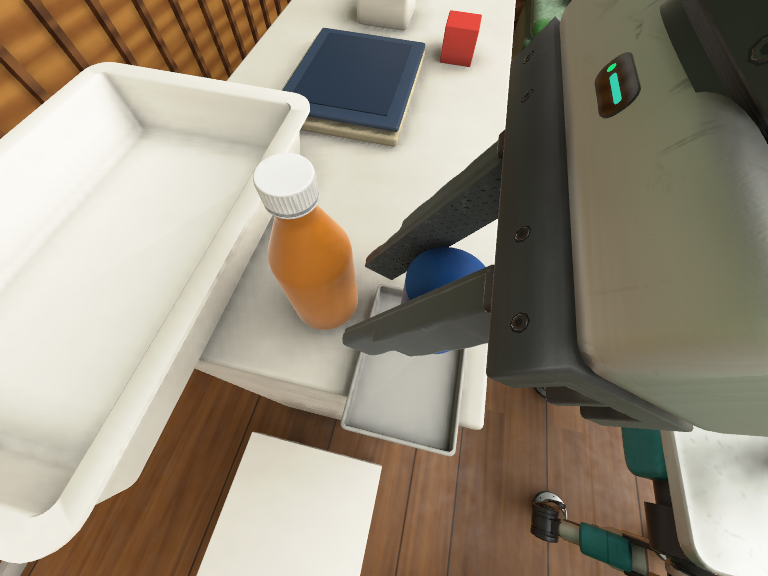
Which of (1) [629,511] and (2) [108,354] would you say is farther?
(1) [629,511]

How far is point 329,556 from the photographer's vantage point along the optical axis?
59.0 centimetres

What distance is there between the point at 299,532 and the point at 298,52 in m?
0.88

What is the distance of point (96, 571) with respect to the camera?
84.2 cm

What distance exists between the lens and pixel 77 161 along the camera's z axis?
0.33 metres

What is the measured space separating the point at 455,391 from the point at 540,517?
2.417ft

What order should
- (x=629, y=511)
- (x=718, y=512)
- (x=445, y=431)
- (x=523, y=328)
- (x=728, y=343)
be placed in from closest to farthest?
(x=728, y=343), (x=523, y=328), (x=445, y=431), (x=718, y=512), (x=629, y=511)

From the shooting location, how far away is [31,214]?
30.3 cm

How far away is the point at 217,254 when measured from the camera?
238mm

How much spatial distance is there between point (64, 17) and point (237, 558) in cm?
121.9

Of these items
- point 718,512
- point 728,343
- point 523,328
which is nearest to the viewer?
point 728,343

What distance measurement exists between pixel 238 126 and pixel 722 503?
828 mm

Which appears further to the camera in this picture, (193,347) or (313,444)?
(313,444)

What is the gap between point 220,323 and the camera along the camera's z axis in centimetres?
28.5

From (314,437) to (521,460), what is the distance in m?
0.68

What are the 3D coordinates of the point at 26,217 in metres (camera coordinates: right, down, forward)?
(-0.351, -0.069, 0.300)

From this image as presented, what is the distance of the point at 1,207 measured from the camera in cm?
28.3

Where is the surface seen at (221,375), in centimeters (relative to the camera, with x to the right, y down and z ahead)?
(-26.9, 14.5, 50.4)

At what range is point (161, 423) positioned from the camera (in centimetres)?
23.4

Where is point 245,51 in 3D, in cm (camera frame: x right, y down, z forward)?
(-57.7, -98.5, 127.2)

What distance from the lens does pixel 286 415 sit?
3.386 ft

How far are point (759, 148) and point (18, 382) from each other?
16.59 inches

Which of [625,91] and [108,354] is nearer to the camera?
[625,91]
